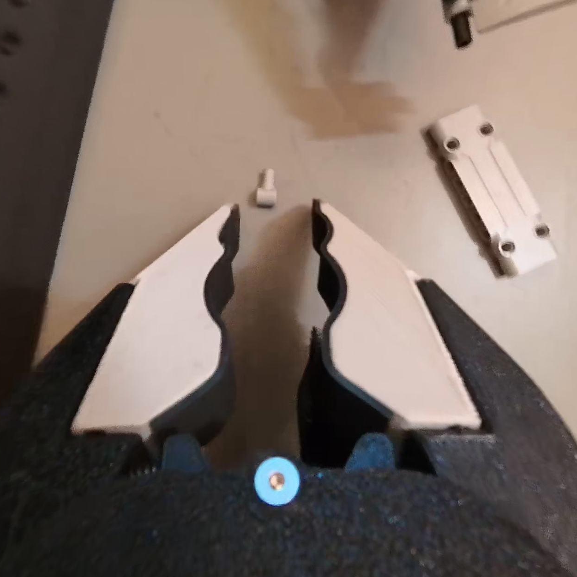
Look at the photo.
(1) Which is closest to the camera between the point at <196, 389> and the point at <47, 44>?
Solution: point at <196, 389>
(2) distance from camera to the small grey pin at <264, 194> (cm)? Just the number.
Solution: 15.2
(3) Please determine whether the point at <283, 318> is closer to the camera than the point at <174, 259>.
Solution: no
(4) Which is closer: the point at <221, 250>, the point at <297, 55>?
Solution: point at <221, 250>
(5) Tell me the distance from the viewpoint to the point at <321, 309>. (Unit: cm) Just the number.
Solution: 15.7
